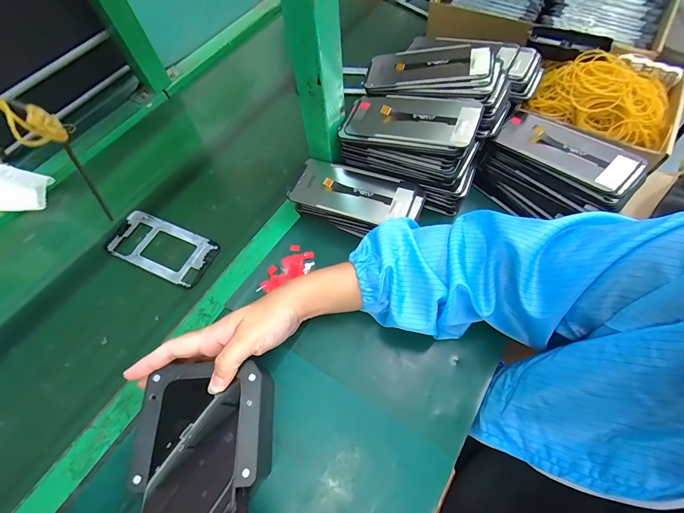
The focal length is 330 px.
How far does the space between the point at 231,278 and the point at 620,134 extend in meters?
0.538

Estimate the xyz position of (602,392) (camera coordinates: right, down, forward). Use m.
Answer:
(0.185, 0.097, 0.237)

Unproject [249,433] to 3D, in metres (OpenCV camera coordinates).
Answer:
(-0.083, 0.159, 0.300)

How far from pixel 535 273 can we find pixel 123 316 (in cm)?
48.3

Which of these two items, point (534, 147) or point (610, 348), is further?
point (534, 147)

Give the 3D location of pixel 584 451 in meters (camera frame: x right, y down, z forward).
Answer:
(0.181, 0.146, 0.249)

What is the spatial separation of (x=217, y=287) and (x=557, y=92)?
0.523 meters

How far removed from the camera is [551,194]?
16.37 inches

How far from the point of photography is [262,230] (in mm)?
473

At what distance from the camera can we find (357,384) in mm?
374

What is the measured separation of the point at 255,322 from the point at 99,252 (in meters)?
0.319

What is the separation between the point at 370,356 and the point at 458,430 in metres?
0.117

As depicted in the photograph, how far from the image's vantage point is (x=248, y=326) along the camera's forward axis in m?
0.316

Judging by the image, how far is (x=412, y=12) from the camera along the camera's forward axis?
0.740 metres

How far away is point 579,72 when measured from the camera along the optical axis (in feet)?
1.461

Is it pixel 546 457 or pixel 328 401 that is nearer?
pixel 546 457

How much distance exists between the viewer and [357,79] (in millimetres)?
634

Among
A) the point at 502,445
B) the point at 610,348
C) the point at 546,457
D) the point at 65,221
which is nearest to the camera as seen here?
the point at 610,348

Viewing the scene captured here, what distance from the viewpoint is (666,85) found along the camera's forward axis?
1.576 ft

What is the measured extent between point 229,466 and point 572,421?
286 millimetres

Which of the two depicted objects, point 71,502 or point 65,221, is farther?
point 65,221

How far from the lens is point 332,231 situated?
1.511ft

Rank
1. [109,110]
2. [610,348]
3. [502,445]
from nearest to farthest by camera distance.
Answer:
[610,348], [502,445], [109,110]
